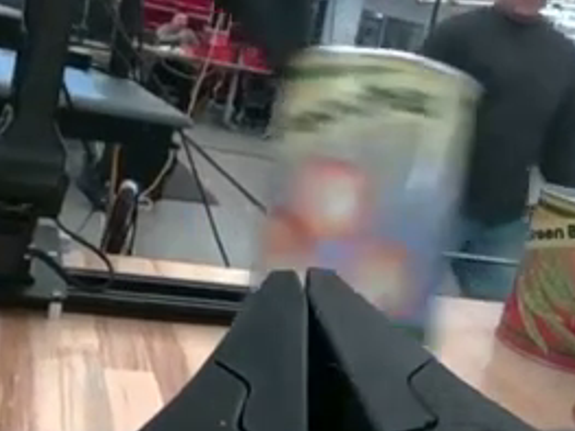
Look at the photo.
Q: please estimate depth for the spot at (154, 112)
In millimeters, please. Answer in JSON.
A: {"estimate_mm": 1307}
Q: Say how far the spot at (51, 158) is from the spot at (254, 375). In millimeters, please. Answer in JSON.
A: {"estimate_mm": 603}
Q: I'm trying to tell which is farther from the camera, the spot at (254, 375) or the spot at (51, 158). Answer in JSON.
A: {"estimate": "spot at (51, 158)"}
